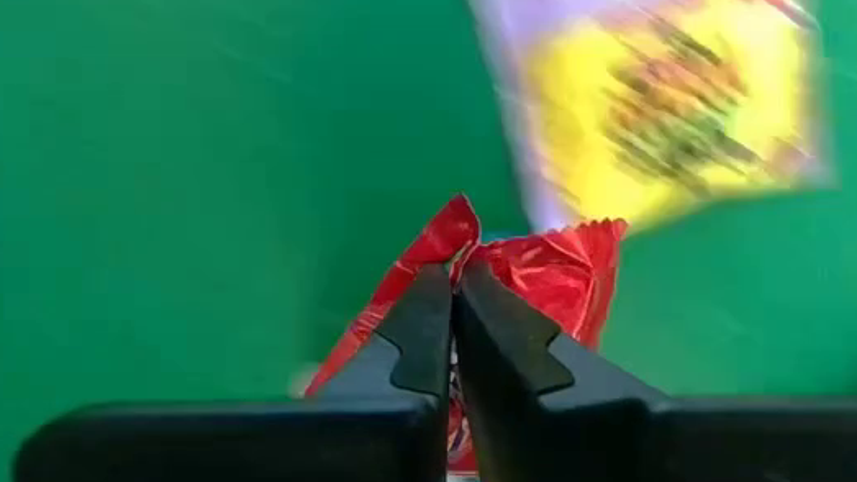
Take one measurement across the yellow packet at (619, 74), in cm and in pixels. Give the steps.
Actual size: about 8.9 cm
Edges: (501, 104), (816, 25)
Apparent size = sqrt((816 - 501)^2 + (104 - 25)^2) = 325 px
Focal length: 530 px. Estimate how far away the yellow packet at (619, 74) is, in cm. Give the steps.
Distance from the camera = focal length * actual size / apparent size = 530 * 8.9 / 325 = 14.5 cm
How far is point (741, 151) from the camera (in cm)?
14.9
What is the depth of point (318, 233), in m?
0.147
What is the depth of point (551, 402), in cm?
5.6
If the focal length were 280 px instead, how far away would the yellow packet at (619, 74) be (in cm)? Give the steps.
Distance from the camera = focal length * actual size / apparent size = 280 * 8.9 / 325 = 7.7 cm
